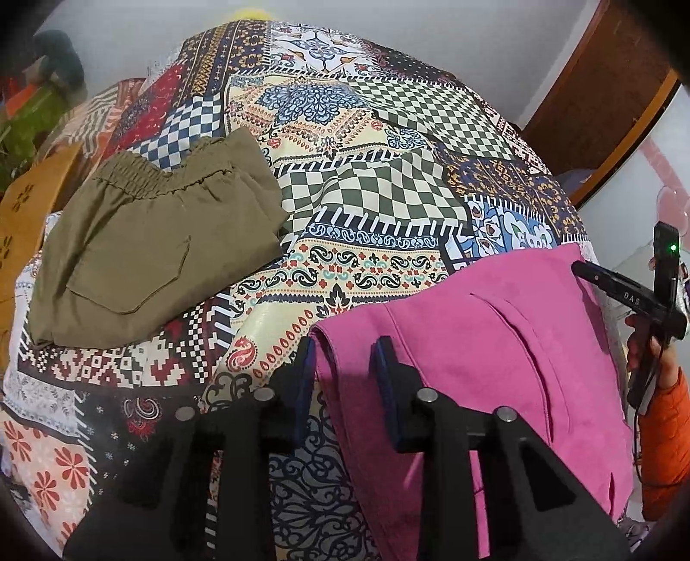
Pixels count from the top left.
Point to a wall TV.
I can't find the wall TV in this picture.
The spot at pixel column 215, row 123 and the spot at pixel column 349, row 63: which one is nearer to the camera? Use a full sentence.
It looks like the spot at pixel column 215, row 123 is nearer.
Which is nearer to us in this shot, the spot at pixel column 233, row 373 or the spot at pixel column 161, row 184? Tell me briefly.
Should be the spot at pixel column 233, row 373.
Depth to the pink pants at column 496, row 358, please. Tell me briefly.
The depth is 109 millimetres.
Can you tell how far the olive pants at column 151, row 246 is from the camera? Tell me briefly.
Approximately 161 millimetres.
